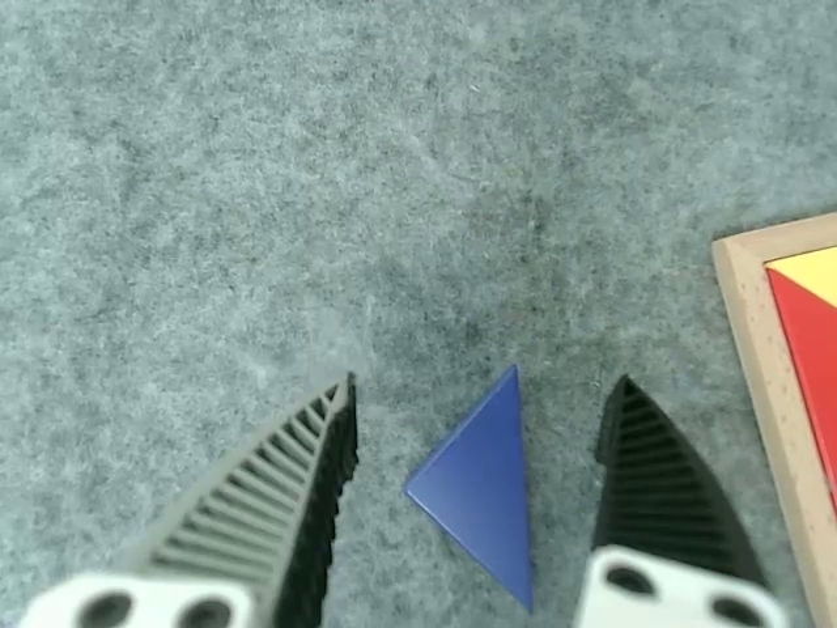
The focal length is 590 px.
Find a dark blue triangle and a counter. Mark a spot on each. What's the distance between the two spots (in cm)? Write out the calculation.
Dark blue triangle: pixel (480, 491), depth ≈ 16.5 cm
Counter: pixel (260, 157), depth ≈ 18.4 cm
Offset across the image ≈ 11.8 cm
Depth offset = 18.4 − 16.5 = 1.9 cm
Straight-line distance = √(offset across the image² + depth offset²) = √(11.8² + 1.9²) = 12.0 cm
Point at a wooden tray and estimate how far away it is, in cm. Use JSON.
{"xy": [748, 314], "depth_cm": 17.3}
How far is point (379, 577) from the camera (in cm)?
17.0
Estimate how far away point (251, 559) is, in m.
0.079
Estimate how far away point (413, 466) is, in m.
0.174
